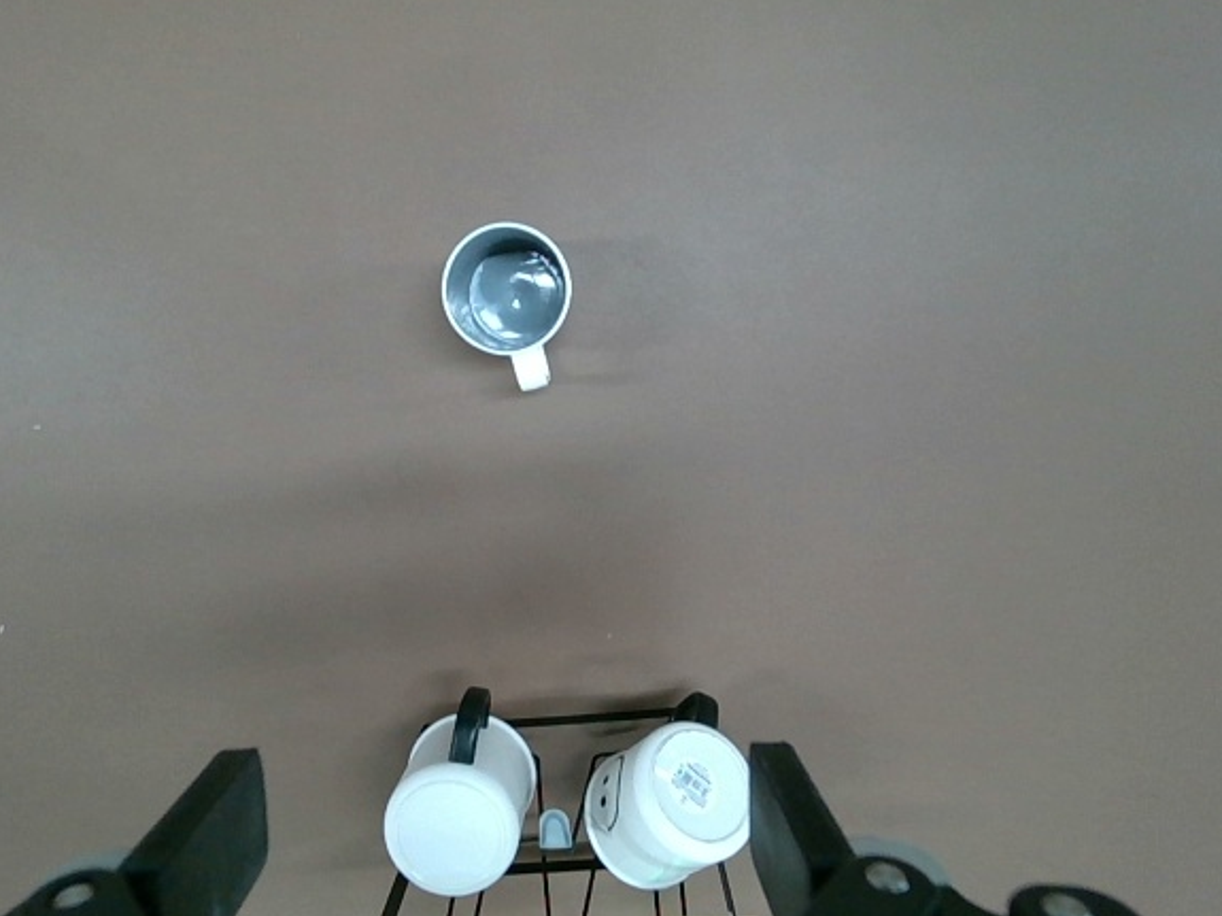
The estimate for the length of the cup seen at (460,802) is 12.0 cm.
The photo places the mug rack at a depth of 53.2 cm.
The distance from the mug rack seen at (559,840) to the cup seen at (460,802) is 7.1 cm.
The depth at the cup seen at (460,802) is 52.2 cm.
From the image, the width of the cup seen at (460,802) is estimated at 8.1 cm.
